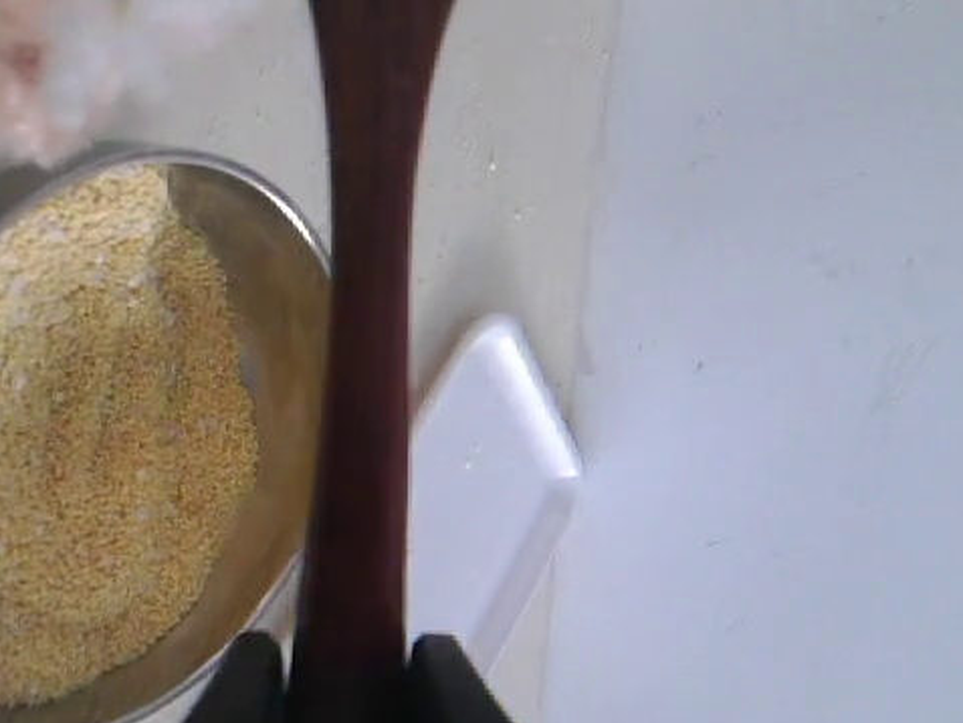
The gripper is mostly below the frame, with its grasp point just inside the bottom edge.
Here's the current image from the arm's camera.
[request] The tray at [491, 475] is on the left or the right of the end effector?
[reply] right
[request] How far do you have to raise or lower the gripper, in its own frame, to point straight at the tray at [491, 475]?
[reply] down 118 millimetres
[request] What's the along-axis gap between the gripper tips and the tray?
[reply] 360 millimetres
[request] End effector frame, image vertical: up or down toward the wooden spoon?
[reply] up
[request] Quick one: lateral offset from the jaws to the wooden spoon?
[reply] right 2 millimetres
